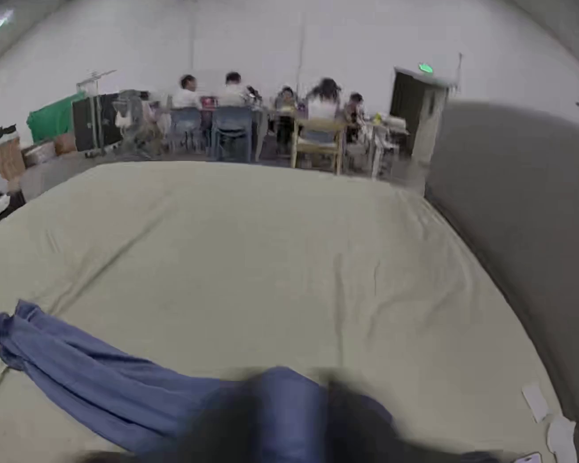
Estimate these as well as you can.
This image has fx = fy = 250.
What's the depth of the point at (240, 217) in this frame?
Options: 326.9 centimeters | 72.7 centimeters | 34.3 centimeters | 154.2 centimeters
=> 72.7 centimeters
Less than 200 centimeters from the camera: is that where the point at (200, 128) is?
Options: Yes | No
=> No
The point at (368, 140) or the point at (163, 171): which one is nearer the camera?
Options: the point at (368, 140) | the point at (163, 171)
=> the point at (163, 171)
